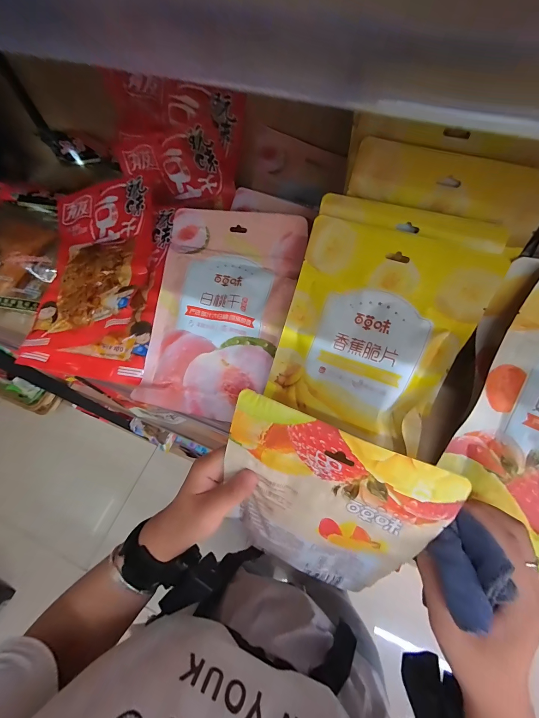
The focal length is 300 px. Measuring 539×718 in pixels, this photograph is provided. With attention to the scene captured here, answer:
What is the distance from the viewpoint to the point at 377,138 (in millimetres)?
274

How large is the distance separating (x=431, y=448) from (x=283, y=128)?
420 mm

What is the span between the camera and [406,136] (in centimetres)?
26.9

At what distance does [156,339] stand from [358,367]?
0.770 ft

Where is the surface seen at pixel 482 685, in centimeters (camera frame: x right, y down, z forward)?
(14.7, 22.6, 20.6)

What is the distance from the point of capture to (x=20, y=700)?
21.3 centimetres

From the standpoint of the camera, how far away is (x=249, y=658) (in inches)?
10.11

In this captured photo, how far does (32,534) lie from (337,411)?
212.3cm

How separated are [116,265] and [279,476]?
331 mm

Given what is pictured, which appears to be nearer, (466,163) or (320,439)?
(320,439)

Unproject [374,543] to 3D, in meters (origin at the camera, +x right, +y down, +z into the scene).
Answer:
(0.086, 0.150, 0.243)

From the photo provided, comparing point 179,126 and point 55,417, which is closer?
point 179,126

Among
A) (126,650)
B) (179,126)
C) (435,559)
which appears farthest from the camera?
(179,126)

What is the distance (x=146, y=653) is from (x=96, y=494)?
177.6 centimetres

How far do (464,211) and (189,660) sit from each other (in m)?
0.45

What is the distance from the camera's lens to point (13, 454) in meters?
1.63

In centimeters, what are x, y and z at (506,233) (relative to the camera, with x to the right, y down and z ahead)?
(21.2, -11.2, 26.6)

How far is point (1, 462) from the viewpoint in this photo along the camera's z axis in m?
1.64

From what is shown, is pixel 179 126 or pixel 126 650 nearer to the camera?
pixel 126 650

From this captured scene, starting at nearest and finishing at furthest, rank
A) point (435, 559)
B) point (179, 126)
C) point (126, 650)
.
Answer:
point (435, 559) → point (126, 650) → point (179, 126)

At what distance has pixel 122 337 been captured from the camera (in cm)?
37.1

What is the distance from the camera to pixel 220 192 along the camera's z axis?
0.45 m

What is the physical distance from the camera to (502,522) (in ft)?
0.73
